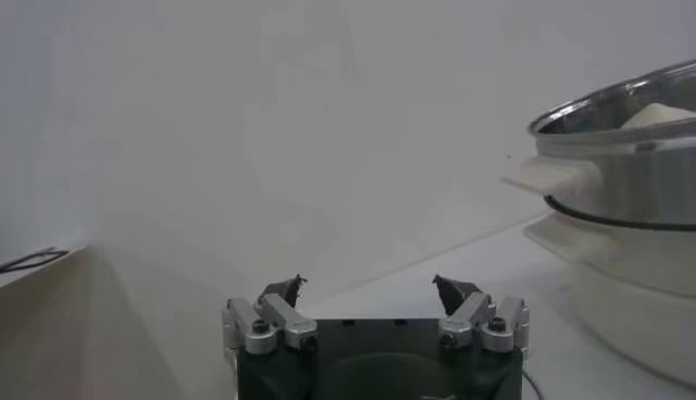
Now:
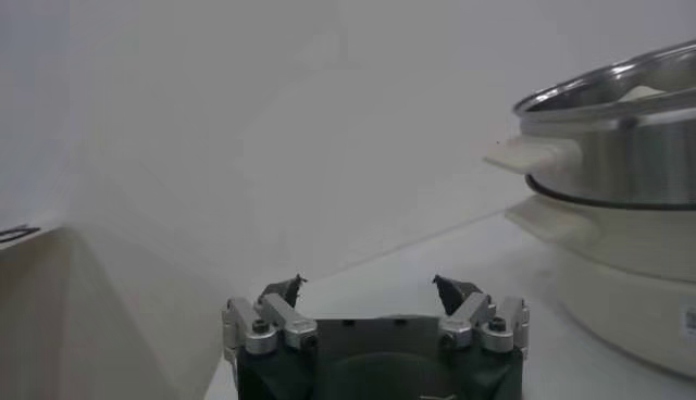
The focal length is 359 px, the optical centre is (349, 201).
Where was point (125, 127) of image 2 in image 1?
[147, 150]
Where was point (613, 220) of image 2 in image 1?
[634, 239]
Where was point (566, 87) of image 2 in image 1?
[580, 104]
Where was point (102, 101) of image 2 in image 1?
[125, 126]
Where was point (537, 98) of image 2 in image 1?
[551, 116]
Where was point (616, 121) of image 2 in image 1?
[633, 145]
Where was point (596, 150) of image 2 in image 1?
[614, 172]
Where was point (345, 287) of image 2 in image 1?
[362, 302]
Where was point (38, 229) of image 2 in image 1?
[66, 253]
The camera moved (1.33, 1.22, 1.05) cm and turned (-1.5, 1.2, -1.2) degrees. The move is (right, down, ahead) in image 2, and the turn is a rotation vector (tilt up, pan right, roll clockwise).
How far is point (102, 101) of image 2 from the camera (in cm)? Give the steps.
Match in image 1: (125, 126)
Lens distortion: small
Without the rotation = (125, 126) rotated by (1.5, -1.2, 1.2) degrees = (115, 110)
Disparity in x = 115 - 102 = 13 px
Pixels from centre = 115 - 349 = -234 px
Depth = (focal length * move right - pixels from centre * move ahead) / disparity = (359 * 1.33 - (-234) * 1.05) / 13 = (477.47 - (-245.7)) / 13 = 723.17 / 13 = 55.6 cm
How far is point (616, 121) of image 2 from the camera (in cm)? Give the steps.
Match in image 1: (633, 145)
Lens distortion: small
Without the rotation = (633, 145) rotated by (1.5, -1.2, 1.2) degrees = (623, 142)
Disparity in y = 142 - 121 = 21 px
Pixels from centre = 142 - 201 = -59 px
Depth = (focal length * move down - pixels from centre * move ahead) / disparity = (359 * 1.22 - (-59) * 1.05) / 21 = (437.98 - (-61.95)) / 21 = 499.93 / 21 = 23.8 cm
